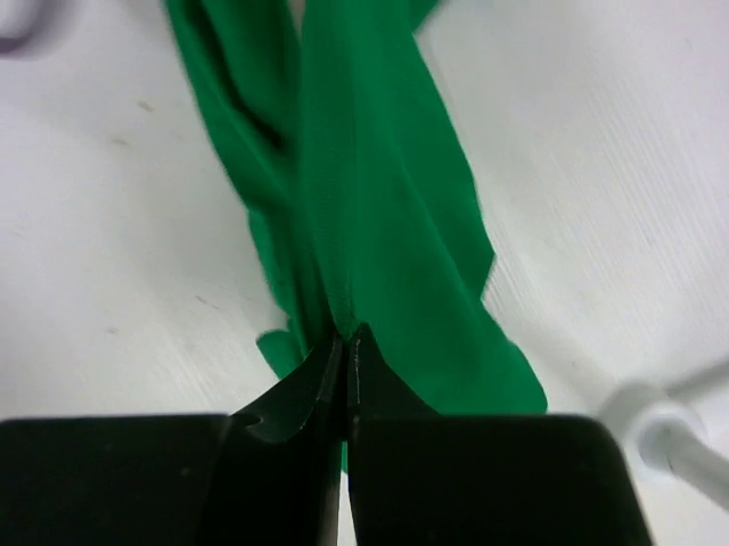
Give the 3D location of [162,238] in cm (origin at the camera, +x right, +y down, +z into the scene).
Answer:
(-13.1, -2.4, 28.7)

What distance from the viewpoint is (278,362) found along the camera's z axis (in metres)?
0.29

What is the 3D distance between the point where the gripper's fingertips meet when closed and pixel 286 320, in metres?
0.15

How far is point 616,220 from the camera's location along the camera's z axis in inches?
11.68

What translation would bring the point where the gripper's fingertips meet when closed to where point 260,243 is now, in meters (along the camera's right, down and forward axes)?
(-0.061, -0.039, 0.130)

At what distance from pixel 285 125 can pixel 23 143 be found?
0.560 ft

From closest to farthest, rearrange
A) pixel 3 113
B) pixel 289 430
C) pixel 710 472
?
pixel 289 430, pixel 710 472, pixel 3 113

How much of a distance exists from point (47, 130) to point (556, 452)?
1.117 ft

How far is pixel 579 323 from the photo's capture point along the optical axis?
30.3 cm

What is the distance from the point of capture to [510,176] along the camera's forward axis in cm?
29.1

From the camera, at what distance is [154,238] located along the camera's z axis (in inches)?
11.29

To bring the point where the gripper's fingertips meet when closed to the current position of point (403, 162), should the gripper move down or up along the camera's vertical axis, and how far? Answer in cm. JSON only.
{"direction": "up", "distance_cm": 8.5}

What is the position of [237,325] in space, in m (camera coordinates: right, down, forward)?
(-0.085, 0.033, 0.295)

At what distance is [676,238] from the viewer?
0.30 m

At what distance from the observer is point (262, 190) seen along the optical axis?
0.870 ft

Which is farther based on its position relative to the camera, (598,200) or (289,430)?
(598,200)

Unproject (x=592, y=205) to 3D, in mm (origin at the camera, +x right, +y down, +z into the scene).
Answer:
(149, -47, 295)

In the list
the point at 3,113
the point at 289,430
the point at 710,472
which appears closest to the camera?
the point at 289,430

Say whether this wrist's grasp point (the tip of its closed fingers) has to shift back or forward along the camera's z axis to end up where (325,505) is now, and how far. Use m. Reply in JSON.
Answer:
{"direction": "back", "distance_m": 0.082}

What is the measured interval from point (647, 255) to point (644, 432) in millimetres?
116

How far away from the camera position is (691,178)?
0.970 feet

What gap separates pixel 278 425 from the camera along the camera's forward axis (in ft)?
0.23

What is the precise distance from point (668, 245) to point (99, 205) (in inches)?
14.70

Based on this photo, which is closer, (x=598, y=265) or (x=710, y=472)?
(x=710, y=472)

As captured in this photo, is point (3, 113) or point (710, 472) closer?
point (710, 472)

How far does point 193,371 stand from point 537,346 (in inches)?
9.09

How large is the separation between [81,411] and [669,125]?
1.416 ft
